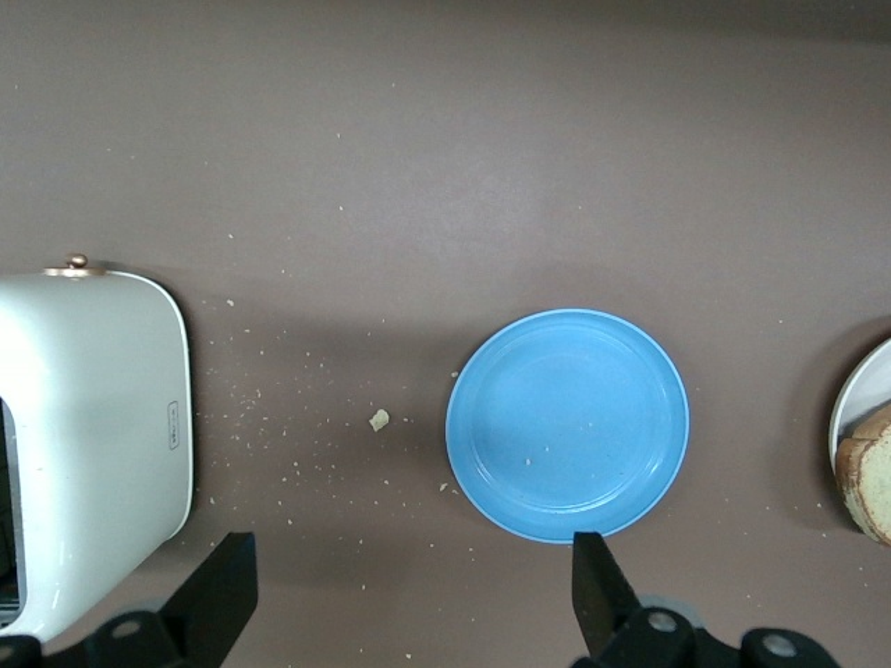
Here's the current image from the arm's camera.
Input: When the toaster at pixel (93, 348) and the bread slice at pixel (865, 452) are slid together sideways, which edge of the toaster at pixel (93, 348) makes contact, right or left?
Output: Right.
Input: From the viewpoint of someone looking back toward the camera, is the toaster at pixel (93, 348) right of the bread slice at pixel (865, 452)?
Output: Yes.
